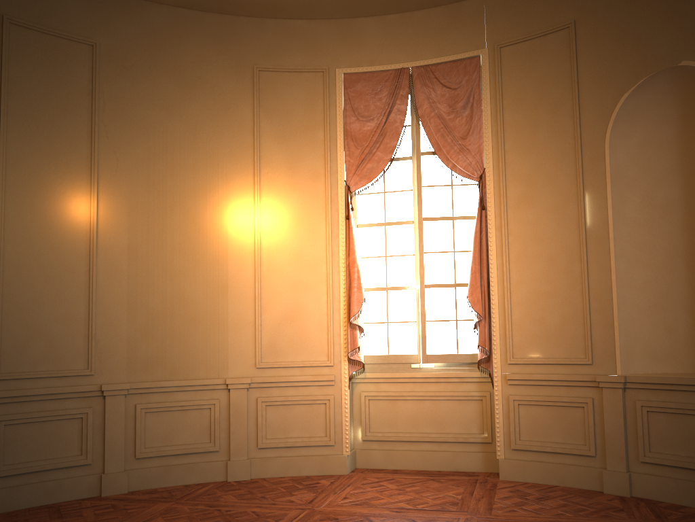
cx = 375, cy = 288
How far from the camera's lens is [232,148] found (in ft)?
18.2

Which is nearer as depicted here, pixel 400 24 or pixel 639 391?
pixel 639 391

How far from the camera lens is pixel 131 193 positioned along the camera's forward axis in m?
5.18

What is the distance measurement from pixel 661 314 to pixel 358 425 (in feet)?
9.26

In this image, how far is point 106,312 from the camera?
16.4 feet

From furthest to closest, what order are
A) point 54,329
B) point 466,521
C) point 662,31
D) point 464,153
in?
point 464,153, point 54,329, point 662,31, point 466,521

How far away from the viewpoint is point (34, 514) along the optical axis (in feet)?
14.3

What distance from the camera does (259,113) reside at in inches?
222

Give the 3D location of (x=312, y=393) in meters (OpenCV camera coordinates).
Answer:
(-0.57, 0.95, 5.48)

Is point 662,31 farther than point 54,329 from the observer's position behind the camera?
No

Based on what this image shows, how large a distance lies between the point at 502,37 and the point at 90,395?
183 inches

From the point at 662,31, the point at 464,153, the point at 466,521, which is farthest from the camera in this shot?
the point at 464,153

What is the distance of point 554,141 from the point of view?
5021mm

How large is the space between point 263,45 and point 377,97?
119 cm

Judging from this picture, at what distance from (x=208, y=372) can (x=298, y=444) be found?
1024 mm

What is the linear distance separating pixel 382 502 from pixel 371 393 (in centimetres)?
135

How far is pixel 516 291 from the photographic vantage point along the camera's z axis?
5.13m

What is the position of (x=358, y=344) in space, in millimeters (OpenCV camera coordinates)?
(-156, 501, 5444)

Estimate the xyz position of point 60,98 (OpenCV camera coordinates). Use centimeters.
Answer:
(-258, -156, 493)

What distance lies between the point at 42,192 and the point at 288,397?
2.64m

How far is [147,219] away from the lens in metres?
5.23

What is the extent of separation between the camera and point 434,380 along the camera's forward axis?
5.54m
